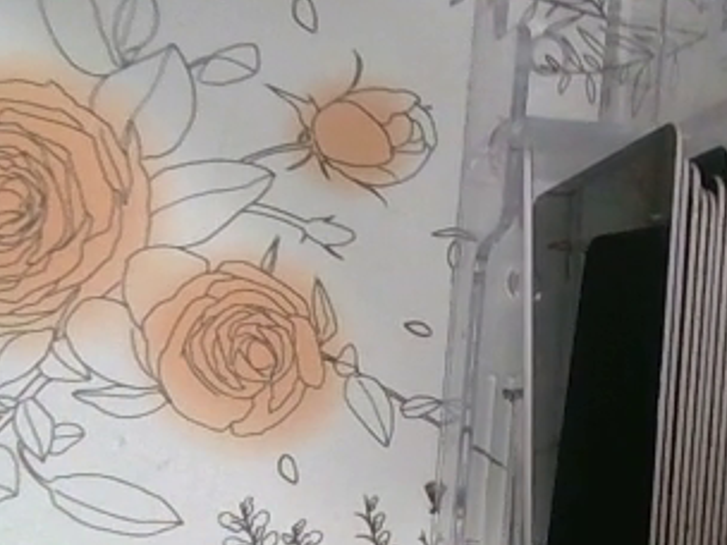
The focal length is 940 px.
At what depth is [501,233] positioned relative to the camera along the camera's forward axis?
14.9cm

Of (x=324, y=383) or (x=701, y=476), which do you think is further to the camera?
(x=324, y=383)

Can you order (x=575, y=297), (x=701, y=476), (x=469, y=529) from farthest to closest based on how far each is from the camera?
(x=469, y=529) → (x=575, y=297) → (x=701, y=476)

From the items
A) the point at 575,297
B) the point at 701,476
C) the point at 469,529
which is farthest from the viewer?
the point at 469,529

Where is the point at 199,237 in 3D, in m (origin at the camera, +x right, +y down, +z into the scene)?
(-0.025, -0.005, 0.153)

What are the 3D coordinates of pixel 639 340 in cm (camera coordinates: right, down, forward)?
(3.0, 0.7, 9.7)

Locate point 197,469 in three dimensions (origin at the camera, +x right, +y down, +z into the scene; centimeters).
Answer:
(-2.6, 3.1, 15.0)

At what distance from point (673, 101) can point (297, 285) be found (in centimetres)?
6.8

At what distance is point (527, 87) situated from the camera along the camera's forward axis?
151mm

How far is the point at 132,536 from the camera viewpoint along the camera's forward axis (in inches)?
5.88

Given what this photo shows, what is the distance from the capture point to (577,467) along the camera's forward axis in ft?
0.35

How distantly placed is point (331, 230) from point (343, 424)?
3.1 cm

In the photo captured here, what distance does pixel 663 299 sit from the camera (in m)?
0.09

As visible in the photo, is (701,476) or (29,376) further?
(29,376)

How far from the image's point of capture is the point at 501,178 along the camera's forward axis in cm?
15.0

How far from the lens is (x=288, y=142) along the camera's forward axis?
0.15 m

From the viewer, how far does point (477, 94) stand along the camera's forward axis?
0.15 m

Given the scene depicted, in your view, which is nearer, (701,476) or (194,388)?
(701,476)

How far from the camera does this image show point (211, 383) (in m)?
0.15

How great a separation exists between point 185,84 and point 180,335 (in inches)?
1.55

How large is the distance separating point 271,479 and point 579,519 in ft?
0.19
